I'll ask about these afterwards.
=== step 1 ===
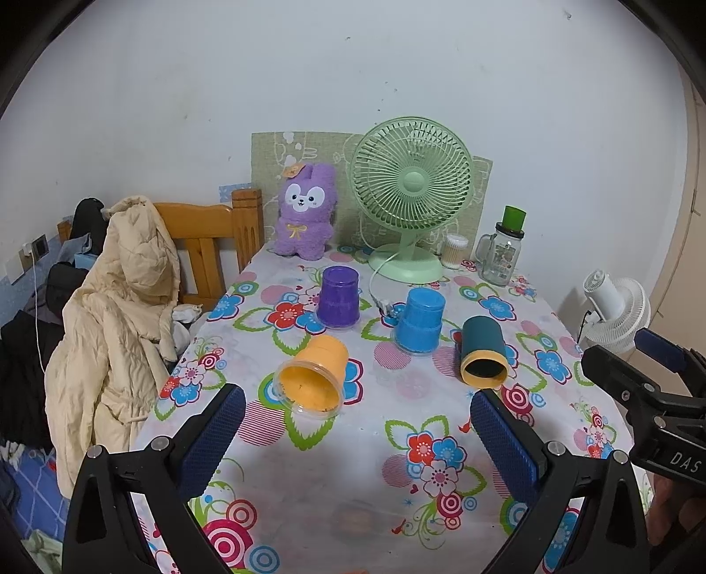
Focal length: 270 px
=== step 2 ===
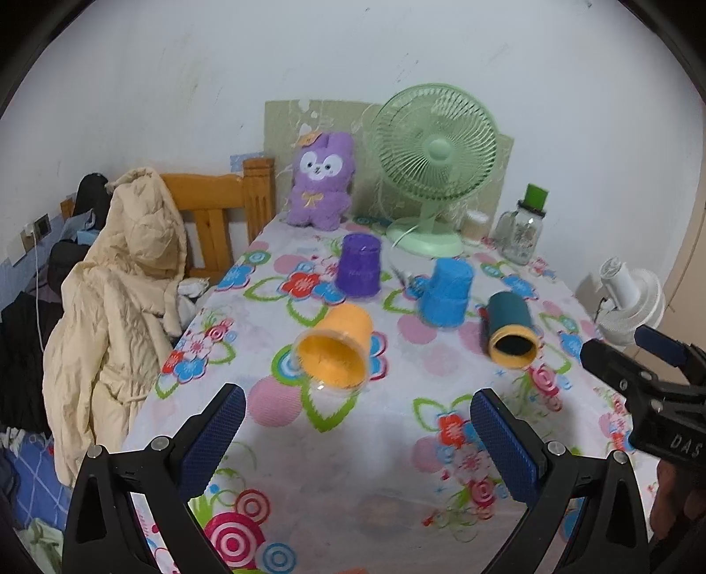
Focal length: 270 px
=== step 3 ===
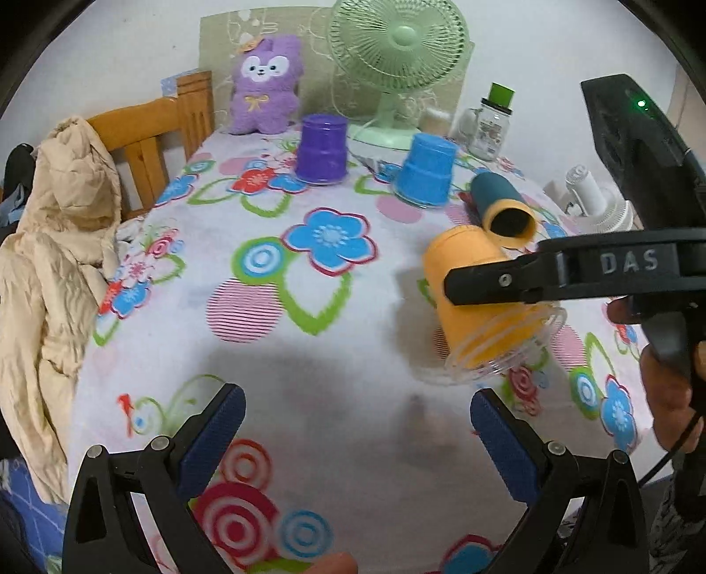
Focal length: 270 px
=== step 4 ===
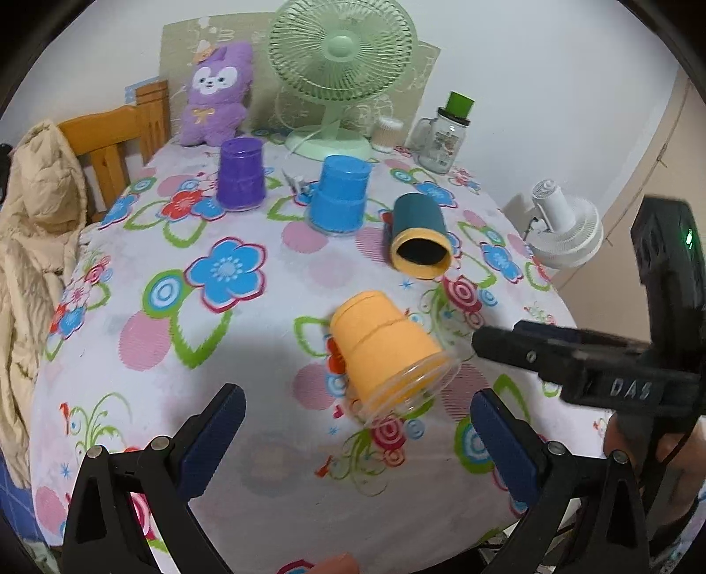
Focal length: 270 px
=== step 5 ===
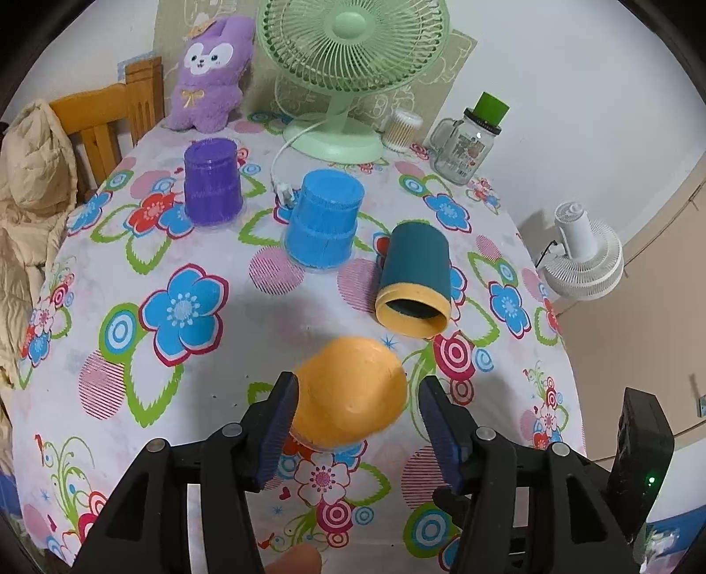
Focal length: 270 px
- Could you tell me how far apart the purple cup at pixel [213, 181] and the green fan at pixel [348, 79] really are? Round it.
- 20 centimetres
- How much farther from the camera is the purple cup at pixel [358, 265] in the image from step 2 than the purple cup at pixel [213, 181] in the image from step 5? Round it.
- 15 centimetres
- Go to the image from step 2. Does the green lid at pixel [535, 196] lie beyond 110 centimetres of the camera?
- No
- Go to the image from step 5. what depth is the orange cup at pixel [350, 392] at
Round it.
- 12 centimetres
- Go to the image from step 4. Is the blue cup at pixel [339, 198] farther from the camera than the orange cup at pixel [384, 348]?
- Yes
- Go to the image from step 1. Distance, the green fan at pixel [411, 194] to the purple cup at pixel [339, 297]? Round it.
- 21 centimetres
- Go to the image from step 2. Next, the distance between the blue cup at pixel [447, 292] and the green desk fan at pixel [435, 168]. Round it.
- 21 centimetres
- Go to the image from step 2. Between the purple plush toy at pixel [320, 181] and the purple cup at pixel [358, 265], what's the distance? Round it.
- 26 centimetres
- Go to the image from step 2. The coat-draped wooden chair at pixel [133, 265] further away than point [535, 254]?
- No
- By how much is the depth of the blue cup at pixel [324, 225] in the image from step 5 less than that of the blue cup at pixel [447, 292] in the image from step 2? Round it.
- 11 centimetres
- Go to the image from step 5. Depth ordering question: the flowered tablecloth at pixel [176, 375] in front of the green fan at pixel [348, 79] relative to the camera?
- Yes
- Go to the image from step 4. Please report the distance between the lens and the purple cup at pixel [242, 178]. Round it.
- 26 centimetres
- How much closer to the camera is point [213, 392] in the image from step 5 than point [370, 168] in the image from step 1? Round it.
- 24 centimetres
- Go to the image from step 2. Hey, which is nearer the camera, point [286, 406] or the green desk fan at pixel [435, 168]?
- Point [286, 406]
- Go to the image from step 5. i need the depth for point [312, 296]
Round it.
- 24 centimetres
